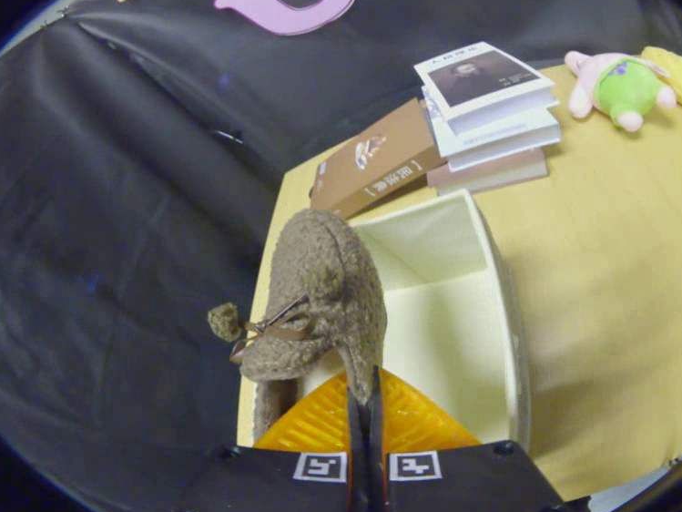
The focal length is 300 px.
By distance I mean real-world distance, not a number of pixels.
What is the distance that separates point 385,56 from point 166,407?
1.138m

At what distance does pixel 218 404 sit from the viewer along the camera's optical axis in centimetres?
63.5

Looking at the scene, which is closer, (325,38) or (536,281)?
(536,281)

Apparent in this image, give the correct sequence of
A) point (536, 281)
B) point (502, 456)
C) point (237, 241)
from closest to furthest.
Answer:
1. point (502, 456)
2. point (536, 281)
3. point (237, 241)

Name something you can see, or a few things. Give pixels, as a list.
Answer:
- open storage box [497, 282]
- fuzzy shoe [320, 301]
- bench [624, 301]

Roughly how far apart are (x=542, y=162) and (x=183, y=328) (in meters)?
0.808

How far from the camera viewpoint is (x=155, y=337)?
57.8cm

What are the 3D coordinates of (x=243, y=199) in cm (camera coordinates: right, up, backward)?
(-30.1, 19.5, -87.1)

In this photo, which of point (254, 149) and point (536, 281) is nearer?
point (536, 281)

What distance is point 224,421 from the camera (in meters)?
0.626

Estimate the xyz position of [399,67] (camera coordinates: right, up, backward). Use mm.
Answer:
(140, 576, -636)

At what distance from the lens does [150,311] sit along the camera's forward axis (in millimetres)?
588

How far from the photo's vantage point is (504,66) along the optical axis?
322 mm

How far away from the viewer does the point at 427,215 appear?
23.2 cm

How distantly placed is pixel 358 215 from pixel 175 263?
0.485 m

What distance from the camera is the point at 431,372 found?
301mm

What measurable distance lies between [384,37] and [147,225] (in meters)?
0.800

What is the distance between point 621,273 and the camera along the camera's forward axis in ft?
0.702
